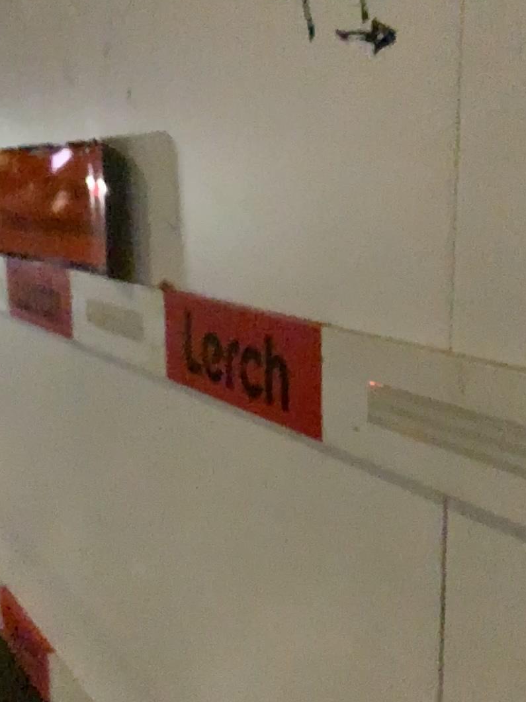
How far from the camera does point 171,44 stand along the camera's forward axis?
166 cm

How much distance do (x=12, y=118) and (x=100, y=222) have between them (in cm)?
68

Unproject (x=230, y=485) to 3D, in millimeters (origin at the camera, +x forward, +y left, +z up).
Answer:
(1604, 50, -204)

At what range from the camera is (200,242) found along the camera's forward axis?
1643 millimetres

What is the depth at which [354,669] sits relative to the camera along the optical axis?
4.35ft

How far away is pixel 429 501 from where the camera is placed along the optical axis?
3.78 ft

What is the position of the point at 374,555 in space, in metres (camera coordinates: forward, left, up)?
(1.26, -0.13, -0.24)

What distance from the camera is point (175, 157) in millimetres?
1703

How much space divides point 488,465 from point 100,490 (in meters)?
1.24

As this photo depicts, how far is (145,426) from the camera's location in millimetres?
1891

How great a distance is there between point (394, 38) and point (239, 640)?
3.04 feet

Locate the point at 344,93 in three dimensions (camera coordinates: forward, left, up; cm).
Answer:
(124, -9, 30)

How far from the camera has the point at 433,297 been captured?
1.12m

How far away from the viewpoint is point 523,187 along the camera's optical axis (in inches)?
38.8

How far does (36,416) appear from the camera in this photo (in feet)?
8.32
